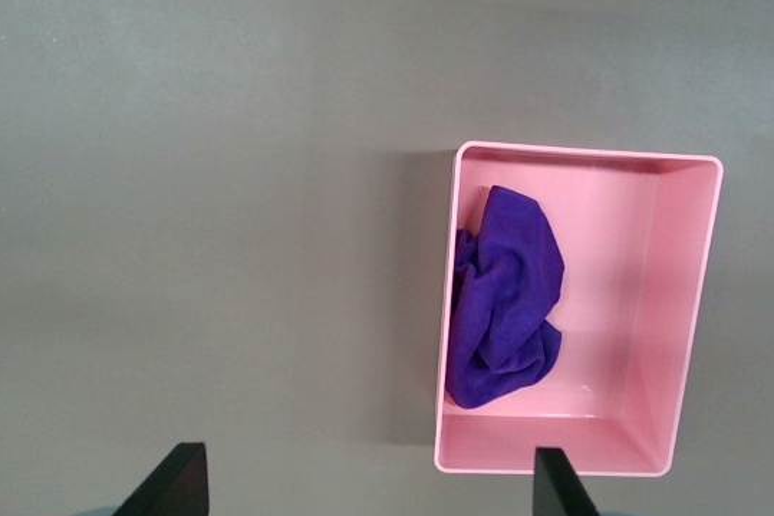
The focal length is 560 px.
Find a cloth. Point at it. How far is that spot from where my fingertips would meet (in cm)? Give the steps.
Where the fingertips would meet: at (376, 457), depth ≈ 16.4 cm
Cloth: at (507, 296), depth ≈ 57.4 cm
Forward = object depth − fingertip depth = 57.4 − 16.4 = 41.0 cm
Right of the fingertips ≈ 10.9 cm
Down from the fingertips ≈ -1.7 cm
Distance = √(forward² + right² + down²) = √(41.0² + 10.9² + (-1.7)²) = 42.5 cm
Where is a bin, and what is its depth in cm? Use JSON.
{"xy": [689, 318], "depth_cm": 52.6}
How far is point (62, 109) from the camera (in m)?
0.549
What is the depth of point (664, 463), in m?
0.554
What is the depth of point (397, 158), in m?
0.575
